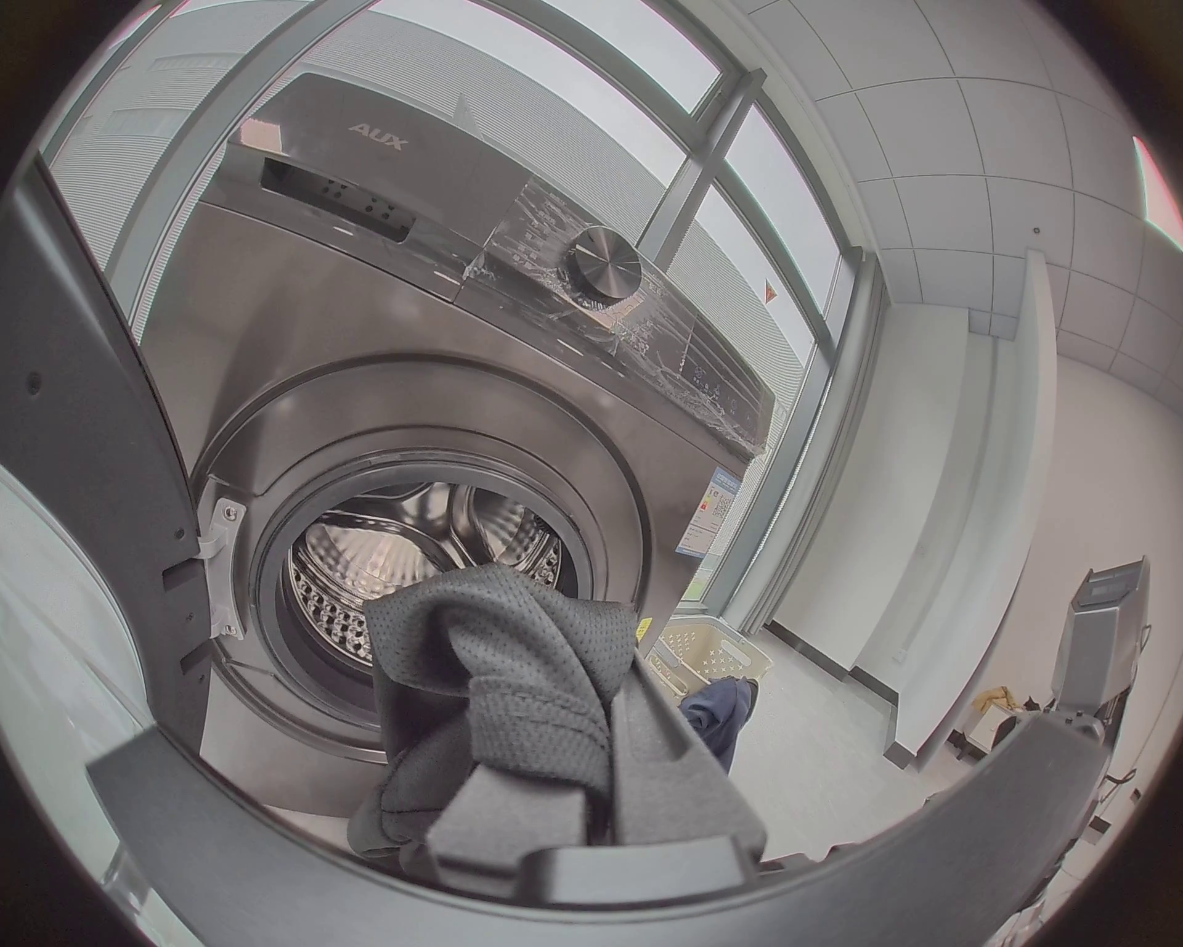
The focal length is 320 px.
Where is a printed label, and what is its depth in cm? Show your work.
Location: (716, 501)
Edge pixels: (689, 555), (730, 474)
Apparent span = √((730 - 689)² + (555 - 474)²) = 91 px
Physical span ≈ 11.3 cm
Distance = focal length · physical span / apparent span = 320 · 11.3 / 91 = 39.7 cm
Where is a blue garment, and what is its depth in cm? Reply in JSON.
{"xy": [716, 711], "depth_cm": 49.2}
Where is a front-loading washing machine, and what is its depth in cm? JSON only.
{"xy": [413, 366], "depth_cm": 19.3}
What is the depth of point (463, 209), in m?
0.16
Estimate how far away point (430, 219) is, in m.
0.15
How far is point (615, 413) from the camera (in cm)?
27.0
